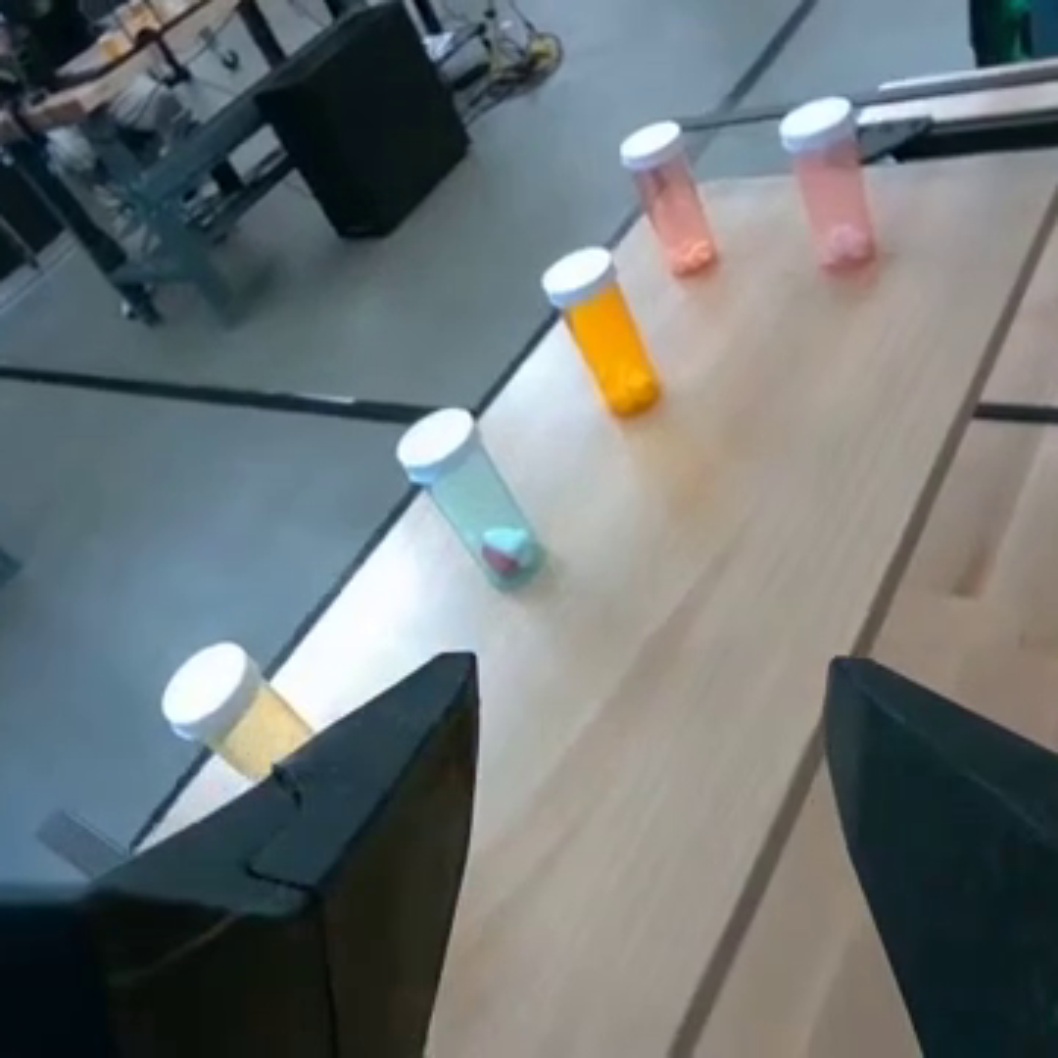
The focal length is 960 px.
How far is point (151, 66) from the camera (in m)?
3.163
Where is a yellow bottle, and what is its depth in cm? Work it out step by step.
Location: (227, 709)
Edge pixels: (201, 742), (266, 682)
Size in the image = sqrt((266 - 201)**2 + (742 - 682)**2) = 88 px
Physical size ~ 2.2 cm
Distance from the camera = focal length * physical size / size in the image = 960 * 2.2 / 88 = 24.0 cm
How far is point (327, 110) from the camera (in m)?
3.107
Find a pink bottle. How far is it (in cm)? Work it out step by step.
Location: (821, 127)
Edge pixels: (813, 100), (840, 268)
Size in the image = sqrt((840 - 813)**2 + (268 - 100)**2) = 170 px
Physical size ~ 6.4 cm
Distance from the camera = focal length * physical size / size in the image = 960 * 6.4 / 170 = 36.1 cm
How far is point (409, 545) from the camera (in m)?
0.366
